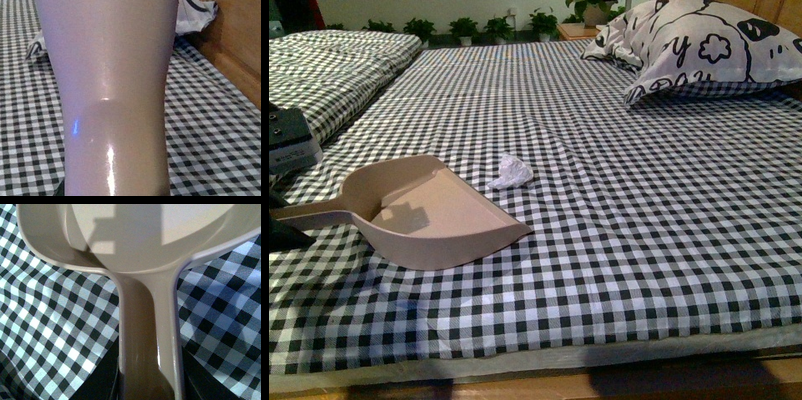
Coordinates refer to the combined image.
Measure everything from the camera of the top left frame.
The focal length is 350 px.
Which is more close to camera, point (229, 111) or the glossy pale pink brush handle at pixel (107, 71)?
The glossy pale pink brush handle at pixel (107, 71), by the look of it.
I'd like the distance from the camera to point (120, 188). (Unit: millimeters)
Roughly 71 mm.
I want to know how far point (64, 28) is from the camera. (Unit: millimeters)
Looks like 87 mm.
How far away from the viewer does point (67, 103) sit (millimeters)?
83 mm, roughly.
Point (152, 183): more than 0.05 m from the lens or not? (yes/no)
Yes.
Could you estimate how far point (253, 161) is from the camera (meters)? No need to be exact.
Maybe 0.56 m.
